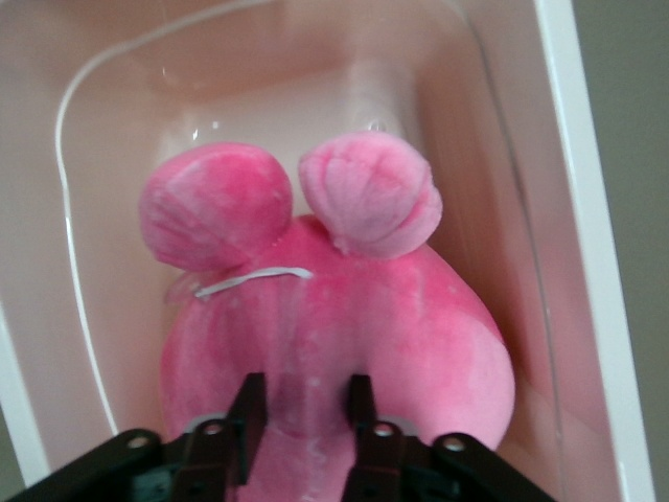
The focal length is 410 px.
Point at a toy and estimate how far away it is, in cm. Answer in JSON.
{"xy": [324, 297], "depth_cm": 16.1}
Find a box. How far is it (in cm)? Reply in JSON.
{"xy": [115, 86], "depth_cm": 21.4}
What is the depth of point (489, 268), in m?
0.23
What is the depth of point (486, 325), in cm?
16.9
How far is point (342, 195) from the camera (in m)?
0.15
